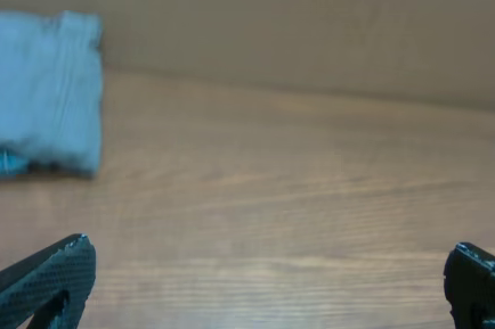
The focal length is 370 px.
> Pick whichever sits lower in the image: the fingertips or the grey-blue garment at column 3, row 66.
the fingertips
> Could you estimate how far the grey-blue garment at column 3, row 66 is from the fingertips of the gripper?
395 mm
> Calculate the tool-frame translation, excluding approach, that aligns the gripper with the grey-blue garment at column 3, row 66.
left: 270 mm / down: 37 mm
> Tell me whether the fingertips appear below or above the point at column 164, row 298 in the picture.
above
